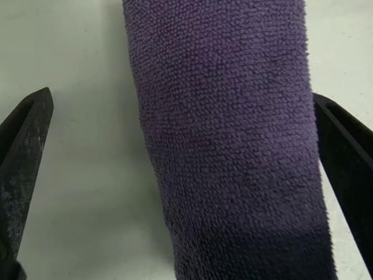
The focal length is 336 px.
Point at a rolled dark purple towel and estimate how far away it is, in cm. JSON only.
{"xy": [222, 118], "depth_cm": 9.1}
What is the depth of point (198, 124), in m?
0.09
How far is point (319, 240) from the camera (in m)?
0.09
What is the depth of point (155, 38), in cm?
10.2
